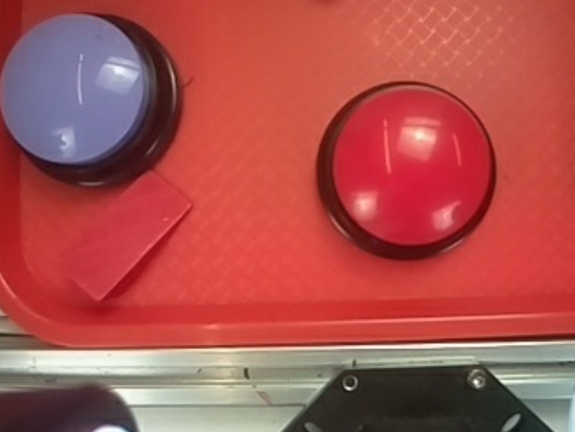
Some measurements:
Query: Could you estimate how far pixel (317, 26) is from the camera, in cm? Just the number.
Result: 29.9
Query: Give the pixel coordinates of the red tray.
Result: (534, 35)
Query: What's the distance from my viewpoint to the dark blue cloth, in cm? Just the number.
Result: Not found.
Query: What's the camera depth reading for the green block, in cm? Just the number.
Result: Not visible.
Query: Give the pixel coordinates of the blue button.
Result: (80, 91)
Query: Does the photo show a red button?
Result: Yes.
